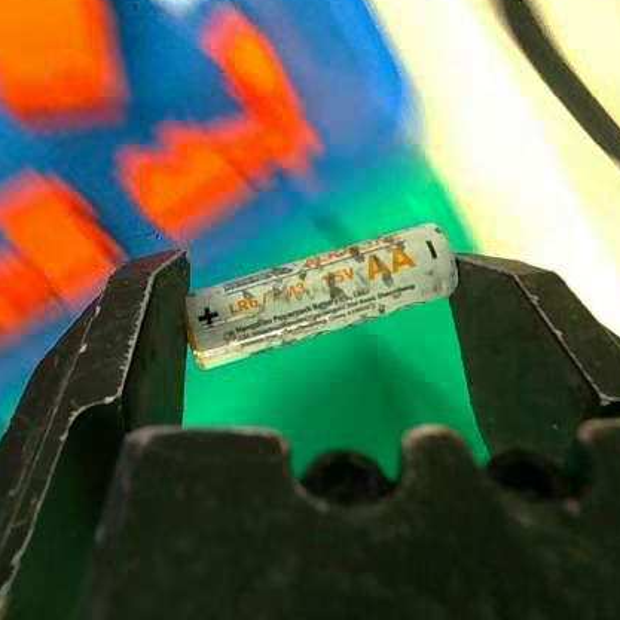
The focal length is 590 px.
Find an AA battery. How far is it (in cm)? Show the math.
Pixel: (320, 296)
Endpoints: (187, 333), (455, 255)
Apparent size = √((455 - 187)² + (333 - 255)²) = 279 px
Real size ≈ 4.7 cm
Depth = focal length · real size / apparent size = 590 · 4.7 / 279 = 9.9 cm
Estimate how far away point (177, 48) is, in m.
0.180
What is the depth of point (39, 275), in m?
0.168
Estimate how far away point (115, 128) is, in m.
0.174
